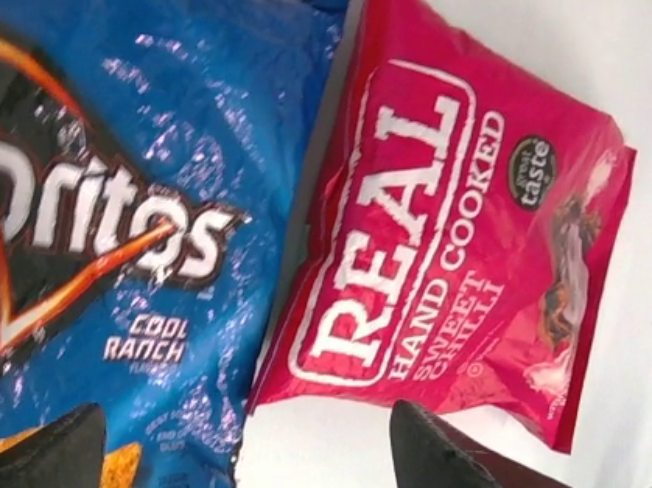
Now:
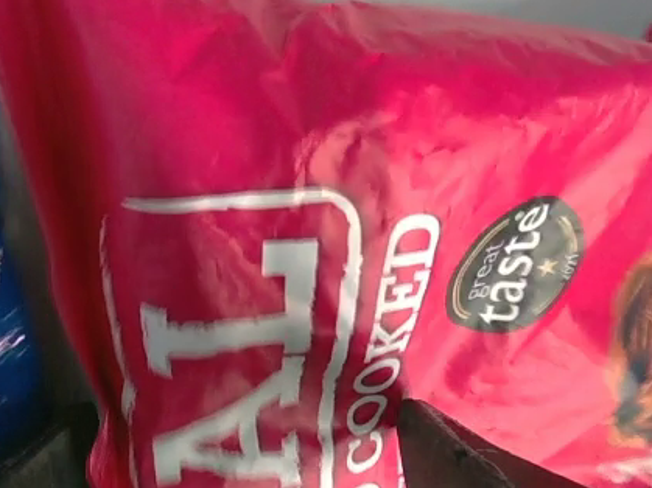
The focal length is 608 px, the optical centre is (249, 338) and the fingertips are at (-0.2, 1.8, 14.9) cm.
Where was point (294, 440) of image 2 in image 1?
[424, 218]
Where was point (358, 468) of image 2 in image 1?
[444, 265]
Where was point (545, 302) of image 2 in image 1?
[542, 200]
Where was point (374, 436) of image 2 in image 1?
[460, 252]
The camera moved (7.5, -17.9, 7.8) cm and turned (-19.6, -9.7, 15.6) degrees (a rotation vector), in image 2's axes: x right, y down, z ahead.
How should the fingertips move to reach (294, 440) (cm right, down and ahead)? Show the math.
In image 1: (424, 218)
Lens distortion: small
Corrected for the turn = (424, 218) rotated by (19.6, 9.7, -15.6) degrees = (500, -113)
Parallax in y = -113 - 440 = -553 px
Pixels from centre = -113 - 338 = -451 px
Depth = (focal length · move down - pixels from centre · move ahead) / parallax = (608 · (-17.9) - (-451) · 7.8) / (-553) = (-10883.2 - (-3517.8)) / (-553) = -7365.4 / (-553) = 13.3 cm
Right of the camera = (x - centre x) · depth / focal length = (294 - 249) · 13.3 / 608 = 1.0 cm
Down from the camera = (y - centre y) · depth / focal length = (440 - 338) · 13.3 / 608 = 2.2 cm
From the fingertips = (right, down, depth) - fingertips = (1.0, 2.2, 13.3) - (-0.2, 1.8, 14.9) = (1.2, 0.4, -1.6) cm
Between the fingers? yes
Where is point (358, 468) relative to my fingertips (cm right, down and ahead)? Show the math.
In image 1: (444, 265)
Lens distortion: small
Corrected for the turn = (444, 265) rotated by (19.6, 9.7, -15.6) degrees = (534, -57)
Parallax in y = -57 - 468 = -525 px
Pixels from centre = -57 - 338 = -395 px
Depth = (focal length · move down - pixels from centre · move ahead) / parallax = (608 · (-17.9) - (-395) · 7.8) / (-525) = (-10883.2 - (-3081)) / (-525) = -7802.2 / (-525) = 14.9 cm
Right of the camera = (x - centre x) · depth / focal length = (358 - 249) · 14.9 / 608 = 2.7 cm
Down from the camera = (y - centre y) · depth / focal length = (468 - 338) · 14.9 / 608 = 3.2 cm
From the fingertips = (right, down, depth) - fingertips = (2.7, 3.2, 14.9) - (-0.2, 1.8, 14.9) = (2.9, 1.4, 0.0) cm
Between the fingers? maybe
